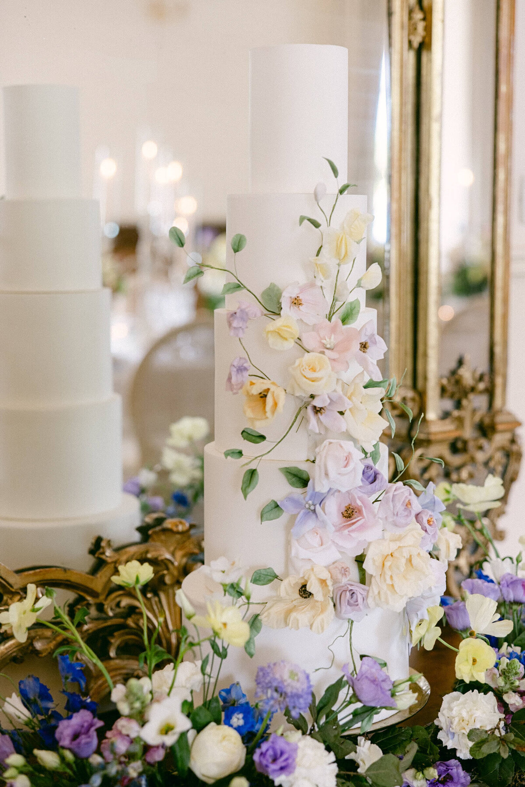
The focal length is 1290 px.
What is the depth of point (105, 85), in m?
1.934
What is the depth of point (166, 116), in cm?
200.5
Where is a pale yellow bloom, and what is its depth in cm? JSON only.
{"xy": [302, 602], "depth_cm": 151.5}
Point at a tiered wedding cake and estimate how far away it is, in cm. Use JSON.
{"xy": [285, 262], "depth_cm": 155.9}
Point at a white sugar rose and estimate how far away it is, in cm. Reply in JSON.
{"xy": [397, 569], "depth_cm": 151.6}
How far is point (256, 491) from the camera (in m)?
1.566
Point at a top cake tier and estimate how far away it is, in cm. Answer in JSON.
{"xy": [297, 117], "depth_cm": 156.0}
